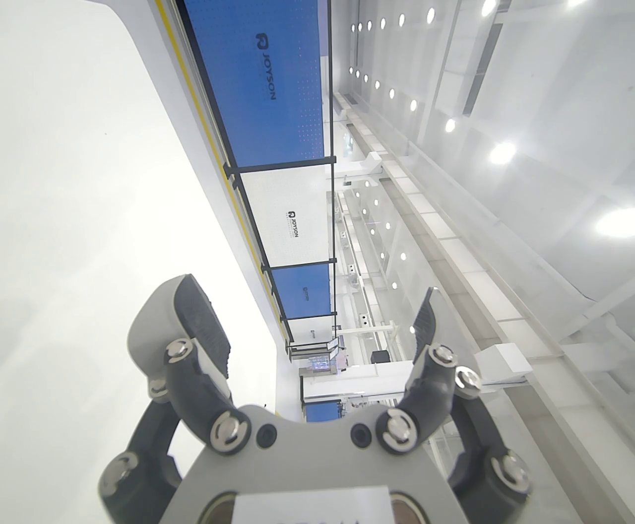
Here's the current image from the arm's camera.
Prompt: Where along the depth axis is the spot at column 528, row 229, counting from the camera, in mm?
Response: About 2884 millimeters from the camera.

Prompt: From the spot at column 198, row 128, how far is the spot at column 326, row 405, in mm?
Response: About 4374 millimeters.

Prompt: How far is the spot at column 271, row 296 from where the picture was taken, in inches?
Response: The depth is 132.7 inches.

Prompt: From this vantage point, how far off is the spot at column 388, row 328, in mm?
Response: Roughly 5152 millimeters.

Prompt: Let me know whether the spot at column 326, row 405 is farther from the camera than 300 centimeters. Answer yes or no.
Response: yes

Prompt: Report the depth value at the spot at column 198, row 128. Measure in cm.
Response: 175.3 centimeters from the camera.

